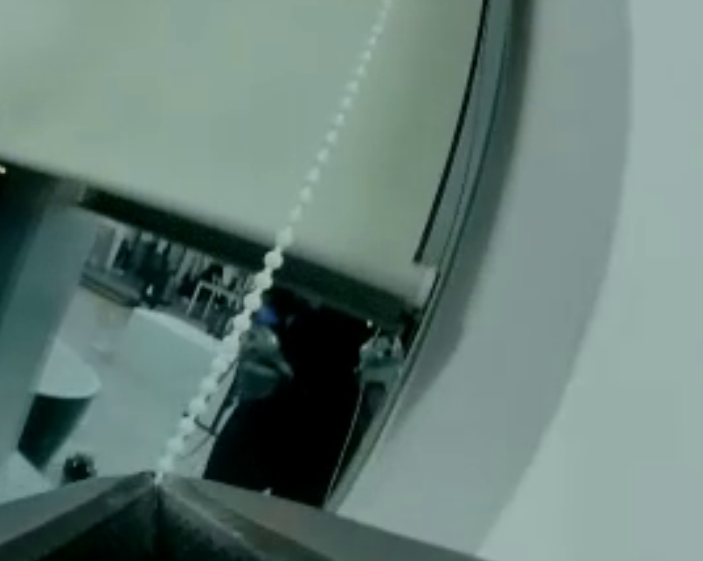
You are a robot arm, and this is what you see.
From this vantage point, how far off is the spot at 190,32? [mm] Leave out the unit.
288
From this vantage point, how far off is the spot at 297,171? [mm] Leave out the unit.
280
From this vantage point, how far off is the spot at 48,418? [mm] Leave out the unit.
1076
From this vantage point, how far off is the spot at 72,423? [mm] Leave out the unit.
1174
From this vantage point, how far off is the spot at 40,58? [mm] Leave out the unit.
307
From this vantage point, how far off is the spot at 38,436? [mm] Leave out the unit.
1051
